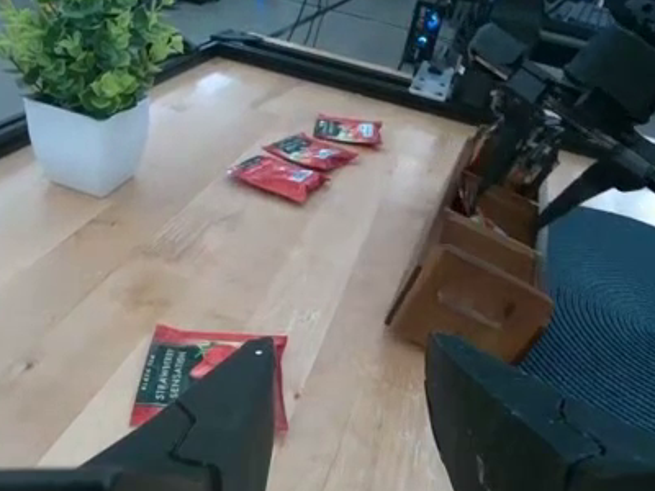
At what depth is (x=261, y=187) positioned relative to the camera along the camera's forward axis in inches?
18.29

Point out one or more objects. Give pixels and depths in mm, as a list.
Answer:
- red sachet (174,372): 275 mm

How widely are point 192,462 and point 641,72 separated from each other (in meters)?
0.35

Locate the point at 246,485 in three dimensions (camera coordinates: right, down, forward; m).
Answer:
(-0.012, 0.035, 0.075)

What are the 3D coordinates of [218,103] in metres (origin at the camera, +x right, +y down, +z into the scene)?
(-0.127, -0.163, 0.609)

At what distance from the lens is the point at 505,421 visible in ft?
0.24

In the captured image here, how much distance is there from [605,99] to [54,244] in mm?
368

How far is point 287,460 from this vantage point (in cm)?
25.3

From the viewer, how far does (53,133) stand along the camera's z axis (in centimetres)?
37.1

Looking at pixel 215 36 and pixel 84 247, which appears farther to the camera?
pixel 215 36

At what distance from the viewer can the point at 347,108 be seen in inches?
26.72

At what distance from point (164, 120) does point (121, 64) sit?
0.21m

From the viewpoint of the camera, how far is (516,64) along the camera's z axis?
0.37 m

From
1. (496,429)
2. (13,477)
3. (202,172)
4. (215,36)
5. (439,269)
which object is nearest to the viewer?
(13,477)

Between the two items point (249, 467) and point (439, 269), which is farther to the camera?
point (439, 269)

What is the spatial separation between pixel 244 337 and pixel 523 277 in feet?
0.54

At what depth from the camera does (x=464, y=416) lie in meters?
0.09

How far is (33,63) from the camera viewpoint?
337 mm
